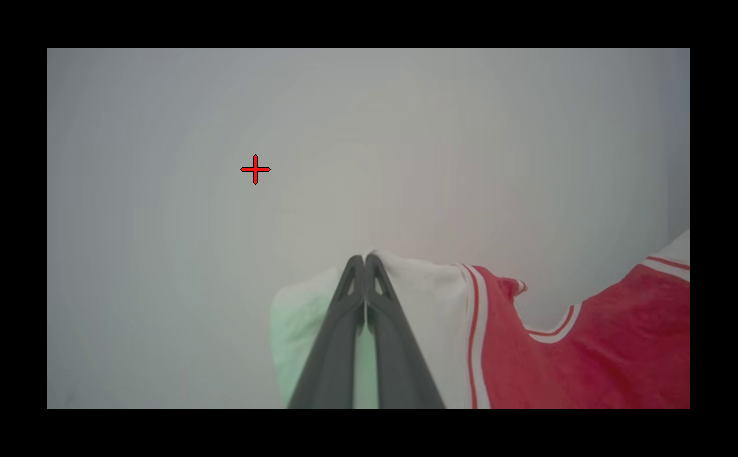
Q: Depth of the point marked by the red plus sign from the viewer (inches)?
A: 9.1 in.
